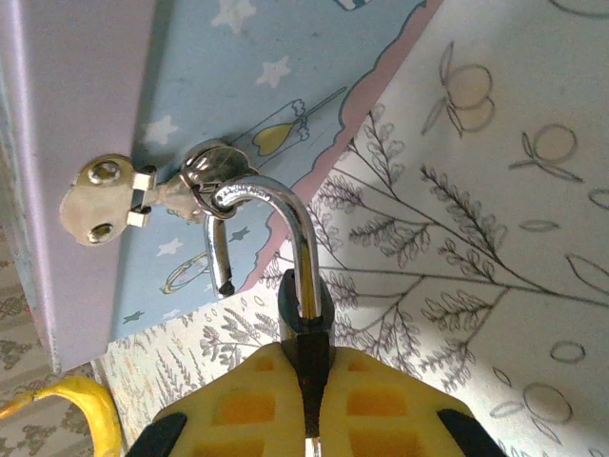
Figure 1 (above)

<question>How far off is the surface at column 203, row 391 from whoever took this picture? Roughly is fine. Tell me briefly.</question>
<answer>0.07 m from the camera.</answer>
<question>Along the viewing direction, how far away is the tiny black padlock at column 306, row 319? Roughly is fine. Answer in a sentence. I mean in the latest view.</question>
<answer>It's 0.08 m away.</answer>
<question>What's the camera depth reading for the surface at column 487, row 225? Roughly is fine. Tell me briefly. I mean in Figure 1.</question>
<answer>Maybe 0.08 m.</answer>
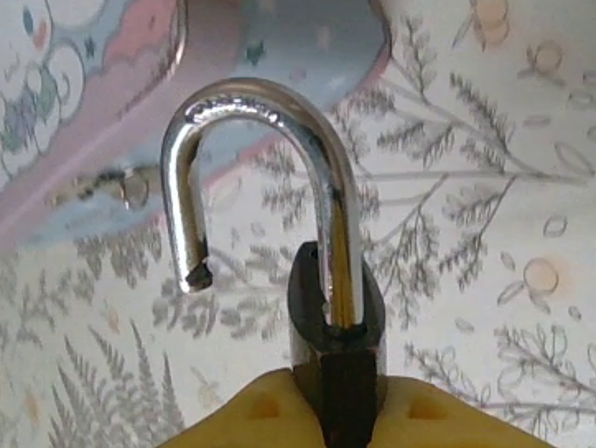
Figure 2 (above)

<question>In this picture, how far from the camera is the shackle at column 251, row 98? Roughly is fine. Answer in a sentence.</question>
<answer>The depth is 0.08 m.</answer>
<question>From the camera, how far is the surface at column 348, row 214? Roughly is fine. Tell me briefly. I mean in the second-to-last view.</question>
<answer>Approximately 0.11 m.</answer>
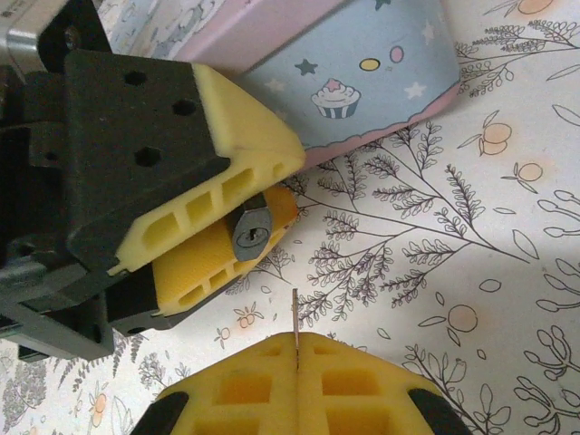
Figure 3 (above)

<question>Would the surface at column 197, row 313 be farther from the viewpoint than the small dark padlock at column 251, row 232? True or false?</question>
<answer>True.</answer>
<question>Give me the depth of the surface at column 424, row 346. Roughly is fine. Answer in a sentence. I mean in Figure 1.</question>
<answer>Its depth is about 0.10 m.</answer>
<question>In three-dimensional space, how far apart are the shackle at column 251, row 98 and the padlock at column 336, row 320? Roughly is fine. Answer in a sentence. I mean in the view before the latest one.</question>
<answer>It's about 0.03 m.</answer>
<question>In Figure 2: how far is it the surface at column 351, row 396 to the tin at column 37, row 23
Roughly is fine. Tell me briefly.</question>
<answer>Around 0.15 m, point to point.</answer>
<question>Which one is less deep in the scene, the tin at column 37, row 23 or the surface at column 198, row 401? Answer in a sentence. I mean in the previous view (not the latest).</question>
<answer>The tin at column 37, row 23 sits closer.</answer>
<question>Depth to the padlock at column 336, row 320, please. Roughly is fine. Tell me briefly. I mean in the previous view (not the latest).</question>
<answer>0.08 m from the camera.</answer>
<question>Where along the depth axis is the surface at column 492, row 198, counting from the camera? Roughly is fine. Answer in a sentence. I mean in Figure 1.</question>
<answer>The surface at column 492, row 198 sits about 0.08 m away.</answer>
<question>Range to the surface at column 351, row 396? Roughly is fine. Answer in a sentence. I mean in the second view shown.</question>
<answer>That's 0.08 m.</answer>
